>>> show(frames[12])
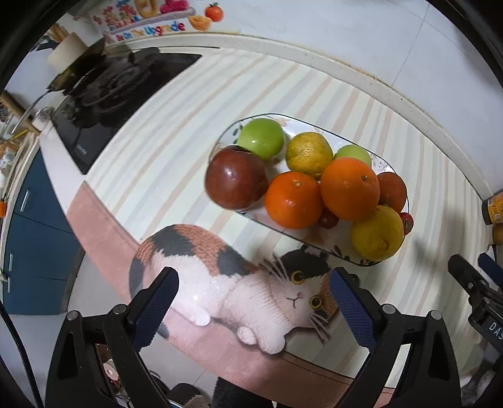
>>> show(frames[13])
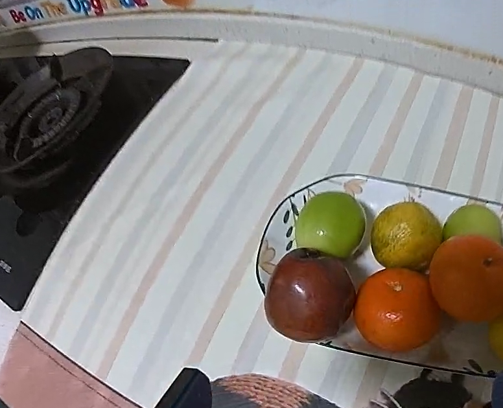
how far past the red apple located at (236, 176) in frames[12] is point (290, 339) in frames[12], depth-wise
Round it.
Around 3 cm deeper.
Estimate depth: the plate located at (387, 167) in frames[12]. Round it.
I'd estimate 22 cm.
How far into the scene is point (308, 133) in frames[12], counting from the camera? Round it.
Somewhere near 20 cm.
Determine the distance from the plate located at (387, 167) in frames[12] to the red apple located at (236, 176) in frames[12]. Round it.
Around 22 cm.
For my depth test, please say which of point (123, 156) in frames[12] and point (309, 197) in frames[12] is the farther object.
I think point (123, 156) in frames[12].
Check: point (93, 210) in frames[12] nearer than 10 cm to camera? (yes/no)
no
